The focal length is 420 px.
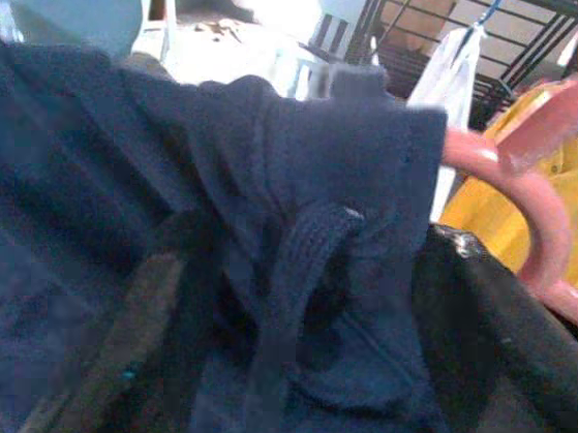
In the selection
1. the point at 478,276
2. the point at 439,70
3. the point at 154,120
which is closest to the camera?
the point at 478,276

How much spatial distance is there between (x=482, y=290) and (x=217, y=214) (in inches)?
2.17

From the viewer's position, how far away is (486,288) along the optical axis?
69 millimetres

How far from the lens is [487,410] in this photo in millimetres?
64

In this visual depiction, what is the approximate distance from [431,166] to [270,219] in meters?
0.03

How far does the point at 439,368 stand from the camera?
0.256 ft

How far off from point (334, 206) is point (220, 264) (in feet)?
0.10

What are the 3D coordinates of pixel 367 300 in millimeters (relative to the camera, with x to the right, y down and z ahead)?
(18, 19, 96)

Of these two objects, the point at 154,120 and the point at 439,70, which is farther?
the point at 439,70

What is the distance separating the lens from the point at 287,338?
0.304 feet

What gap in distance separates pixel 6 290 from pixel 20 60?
0.07 metres

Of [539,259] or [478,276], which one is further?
[539,259]

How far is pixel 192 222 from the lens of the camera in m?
0.09

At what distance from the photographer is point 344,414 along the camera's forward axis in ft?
0.39

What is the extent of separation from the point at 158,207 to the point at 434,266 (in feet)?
0.21

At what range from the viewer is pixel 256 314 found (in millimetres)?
108

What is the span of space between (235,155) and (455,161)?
4.4 cm

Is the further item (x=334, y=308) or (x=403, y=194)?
(x=334, y=308)

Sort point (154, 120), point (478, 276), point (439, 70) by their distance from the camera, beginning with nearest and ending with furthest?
point (478, 276) → point (154, 120) → point (439, 70)

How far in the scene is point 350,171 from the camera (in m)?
0.08

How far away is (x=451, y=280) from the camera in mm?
76

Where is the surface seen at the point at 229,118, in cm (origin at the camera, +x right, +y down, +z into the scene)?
(-1.3, -2.1, 8.8)

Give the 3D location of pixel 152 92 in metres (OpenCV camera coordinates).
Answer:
(-0.030, -0.028, 0.093)
